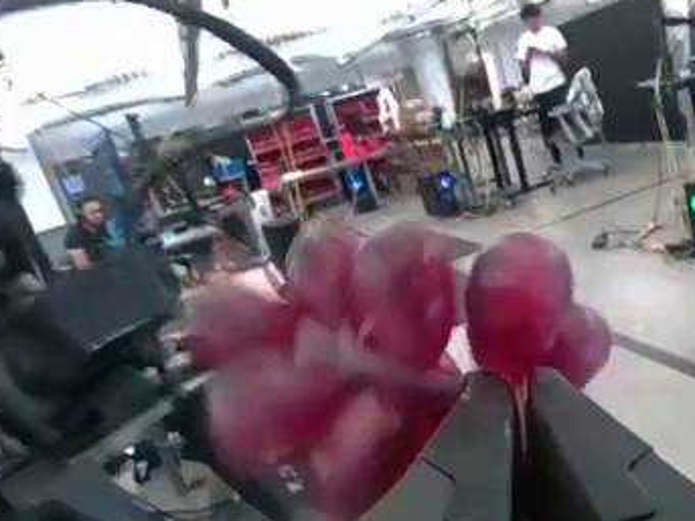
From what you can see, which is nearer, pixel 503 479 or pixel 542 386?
pixel 503 479

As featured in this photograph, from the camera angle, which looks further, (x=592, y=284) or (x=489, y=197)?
(x=489, y=197)

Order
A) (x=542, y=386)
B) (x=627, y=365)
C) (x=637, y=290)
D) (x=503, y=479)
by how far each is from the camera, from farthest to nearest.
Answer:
(x=637, y=290) > (x=627, y=365) > (x=542, y=386) > (x=503, y=479)

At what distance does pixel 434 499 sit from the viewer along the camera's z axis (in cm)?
6.2

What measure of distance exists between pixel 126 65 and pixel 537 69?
125.97 inches

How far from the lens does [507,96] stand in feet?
18.448

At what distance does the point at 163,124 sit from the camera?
5133 millimetres

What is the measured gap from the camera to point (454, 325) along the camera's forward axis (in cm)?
12.1

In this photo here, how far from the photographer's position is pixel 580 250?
4.436 meters

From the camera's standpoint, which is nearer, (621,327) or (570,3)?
(621,327)

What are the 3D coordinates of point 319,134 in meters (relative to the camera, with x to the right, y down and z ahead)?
(-0.209, -1.031, 5.570)

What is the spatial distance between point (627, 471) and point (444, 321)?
58mm

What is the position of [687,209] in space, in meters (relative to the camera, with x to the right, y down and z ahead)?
(1.909, -0.292, 3.433)

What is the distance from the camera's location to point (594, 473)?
0.066m

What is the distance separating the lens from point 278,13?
17.718 feet

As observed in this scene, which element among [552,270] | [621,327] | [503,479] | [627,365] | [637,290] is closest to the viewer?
[503,479]

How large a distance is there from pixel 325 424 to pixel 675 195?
15.822 feet

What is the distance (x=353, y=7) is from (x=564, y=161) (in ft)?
7.191

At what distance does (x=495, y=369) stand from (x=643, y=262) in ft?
13.679

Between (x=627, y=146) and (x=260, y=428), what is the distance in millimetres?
5787

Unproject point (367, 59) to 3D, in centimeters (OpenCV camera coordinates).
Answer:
(19.2, -167.3, 560.2)

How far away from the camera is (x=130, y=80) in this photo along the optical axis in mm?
5047

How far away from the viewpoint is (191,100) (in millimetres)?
5129
